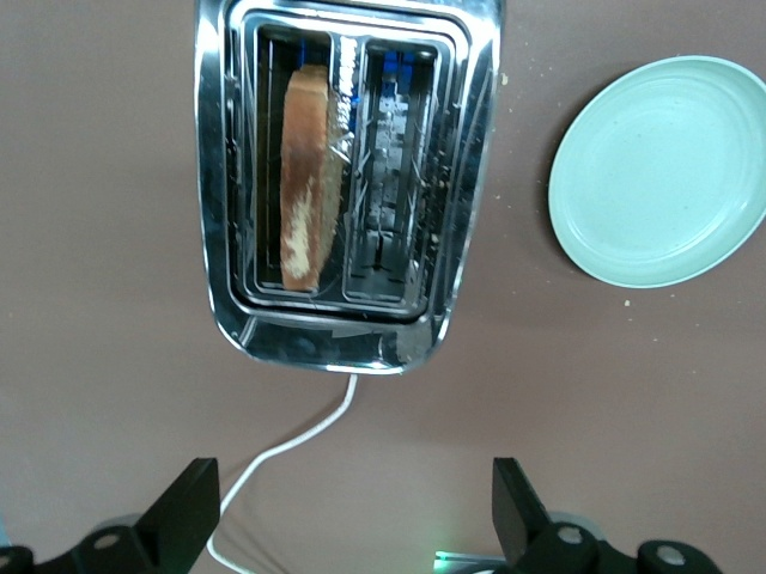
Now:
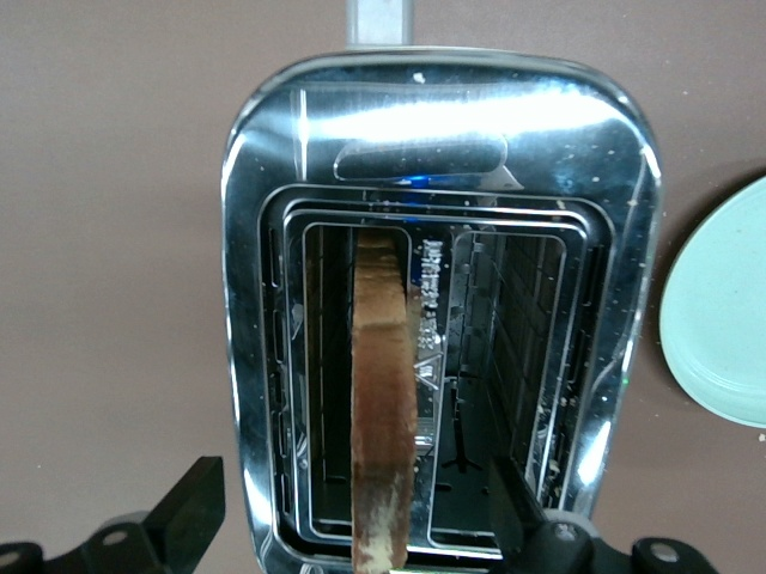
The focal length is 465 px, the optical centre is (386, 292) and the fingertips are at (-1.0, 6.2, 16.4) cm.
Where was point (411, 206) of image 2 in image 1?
[333, 16]
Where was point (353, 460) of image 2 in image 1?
[282, 169]
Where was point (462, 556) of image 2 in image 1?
[369, 309]
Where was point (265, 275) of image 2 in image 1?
[226, 67]
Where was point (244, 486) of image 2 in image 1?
[204, 244]
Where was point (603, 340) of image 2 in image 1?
[465, 127]
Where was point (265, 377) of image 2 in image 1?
[224, 149]
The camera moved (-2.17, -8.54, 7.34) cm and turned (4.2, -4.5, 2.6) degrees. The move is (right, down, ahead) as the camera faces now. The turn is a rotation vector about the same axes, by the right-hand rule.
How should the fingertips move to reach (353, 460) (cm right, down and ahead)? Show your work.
Match in image 1: (282, 169)
Lens distortion: small
Without the rotation = (282, 169) rotated by (-4.2, 4.5, -2.6) degrees = (317, 210)
Parallax in y = 210 − 460 = -250 px
Pixels from centre = 210 − 292 = -82 px
Depth = (focal length × move down − pixels from centre × move ahead) ÷ parallax = (465 × (-8.54) − (-82) × 7.34) ÷ (-250) = (-3971.1 − (-601.88)) ÷ (-250) = -3369.22 ÷ (-250) = 13.5 cm
Right of the camera = (x − centre x) × depth ÷ focal length = (353 − 386) × 13.5 ÷ 465 = -1.0 cm
Down from the camera = (y − centre y) × depth ÷ focal length = (460 − 292) × 13.5 ÷ 465 = 4.9 cm
From the fingertips = (right, down, depth) − fingertips = (-1.0, 4.9, 13.5) − (-1.0, 6.2, 16.4) = (0.0, -1.3, -2.9) cm
Would closing now pinch that exact spot? maybe
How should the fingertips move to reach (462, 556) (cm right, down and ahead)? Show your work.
Match in image 1: (369, 309)
Lens distortion: small
Without the rotation = (369, 309) rotated by (-4.2, 4.5, -2.6) degrees = (407, 343)
Parallax in y = 343 − 556 = -213 px
Pixels from centre = 343 − 292 = 51 px
Depth = (focal length × move down − pixels from centre × move ahead) ÷ parallax = (465 × (-8.54) − 51 × 7.34) ÷ (-213) = (-3971.1 − 374.34) ÷ (-213) = -4345.44 ÷ (-213) = 20.4 cm
Right of the camera = (x − centre x) × depth ÷ focal length = (462 − 386) × 20.4 ÷ 465 = 3.3 cm
Down from the camera = (y − centre y) × depth ÷ focal length = (556 − 292) × 20.4 ÷ 465 = 11.6 cm
From the fingertips = (right, down, depth) − fingertips = (3.3, 11.6, 20.4) − (-1.0, 6.2, 16.4) = (4.3, 5.4, 4.0) cm
Would closing now pinch that exact spot? no
